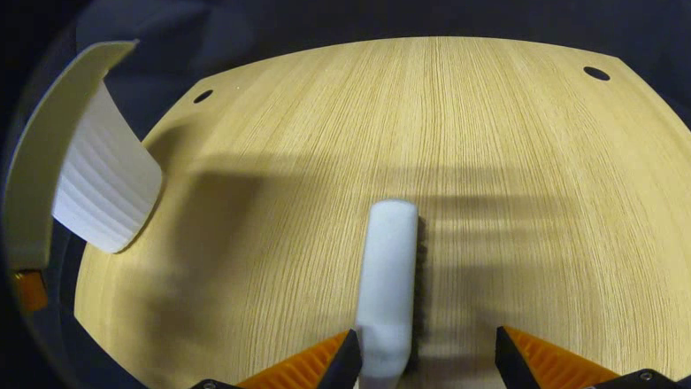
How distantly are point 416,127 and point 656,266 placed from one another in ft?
0.978

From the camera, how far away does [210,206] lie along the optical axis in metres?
0.309

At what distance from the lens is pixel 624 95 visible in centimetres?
25.7

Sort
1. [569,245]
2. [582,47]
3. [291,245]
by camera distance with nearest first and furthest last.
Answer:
[569,245] → [291,245] → [582,47]

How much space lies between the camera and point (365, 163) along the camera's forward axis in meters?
0.279

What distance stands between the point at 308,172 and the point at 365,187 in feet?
0.225

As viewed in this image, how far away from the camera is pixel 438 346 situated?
0.161 metres

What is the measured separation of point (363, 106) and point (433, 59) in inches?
6.71

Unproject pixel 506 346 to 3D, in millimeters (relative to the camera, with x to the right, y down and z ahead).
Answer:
(75, 86, 104)

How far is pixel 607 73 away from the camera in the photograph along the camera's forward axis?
30.0 centimetres

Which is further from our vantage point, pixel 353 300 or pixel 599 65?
pixel 599 65

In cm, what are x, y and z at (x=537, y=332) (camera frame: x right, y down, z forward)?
(12.9, 11.2, 14.2)

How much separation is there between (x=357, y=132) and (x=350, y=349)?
0.251m

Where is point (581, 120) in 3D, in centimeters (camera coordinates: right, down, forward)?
(27.9, -11.3, 24.5)

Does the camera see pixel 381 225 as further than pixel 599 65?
No

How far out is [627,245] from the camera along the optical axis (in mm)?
148

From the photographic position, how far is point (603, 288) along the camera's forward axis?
0.138m

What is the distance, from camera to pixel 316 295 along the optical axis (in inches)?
8.28

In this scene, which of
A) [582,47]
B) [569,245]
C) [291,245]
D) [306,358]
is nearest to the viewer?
[306,358]

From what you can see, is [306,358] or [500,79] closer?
[306,358]

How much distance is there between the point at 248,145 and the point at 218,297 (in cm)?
21.5

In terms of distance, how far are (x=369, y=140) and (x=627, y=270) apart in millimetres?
293

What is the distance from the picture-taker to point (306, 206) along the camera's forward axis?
26.6 centimetres
